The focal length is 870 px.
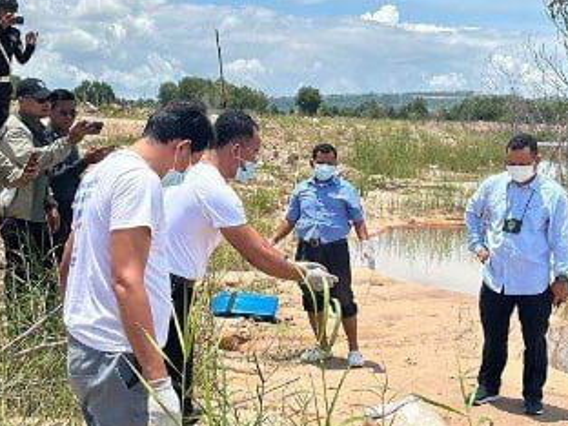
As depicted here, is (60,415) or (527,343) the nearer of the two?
(60,415)

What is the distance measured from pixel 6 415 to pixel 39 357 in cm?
69

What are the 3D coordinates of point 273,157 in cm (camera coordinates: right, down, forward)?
(-28, -158, 2540)

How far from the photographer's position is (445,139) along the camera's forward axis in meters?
36.2

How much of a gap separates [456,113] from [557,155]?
38.6 meters

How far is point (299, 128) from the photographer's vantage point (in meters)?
33.8

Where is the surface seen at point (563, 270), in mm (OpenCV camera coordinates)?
(1829, 377, 5660)

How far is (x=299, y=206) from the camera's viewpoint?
728cm

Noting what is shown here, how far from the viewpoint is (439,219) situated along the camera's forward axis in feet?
57.7

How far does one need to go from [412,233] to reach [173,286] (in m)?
12.3

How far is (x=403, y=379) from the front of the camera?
266 inches

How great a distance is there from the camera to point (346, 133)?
33.7m

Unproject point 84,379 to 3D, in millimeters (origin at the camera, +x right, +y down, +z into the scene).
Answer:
(-633, 531, 2766)

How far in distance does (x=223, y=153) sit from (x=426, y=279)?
318 inches

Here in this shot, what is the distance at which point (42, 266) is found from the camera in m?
5.66

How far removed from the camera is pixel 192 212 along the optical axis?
386 centimetres

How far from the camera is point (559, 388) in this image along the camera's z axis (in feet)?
21.7

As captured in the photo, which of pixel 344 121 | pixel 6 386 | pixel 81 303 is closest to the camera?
pixel 81 303

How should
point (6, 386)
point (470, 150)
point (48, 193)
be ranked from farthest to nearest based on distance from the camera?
point (470, 150), point (48, 193), point (6, 386)

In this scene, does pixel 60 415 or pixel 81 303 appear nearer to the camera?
pixel 81 303

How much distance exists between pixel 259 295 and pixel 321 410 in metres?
2.84

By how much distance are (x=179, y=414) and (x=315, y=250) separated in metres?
4.55

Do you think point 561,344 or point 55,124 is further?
point 561,344
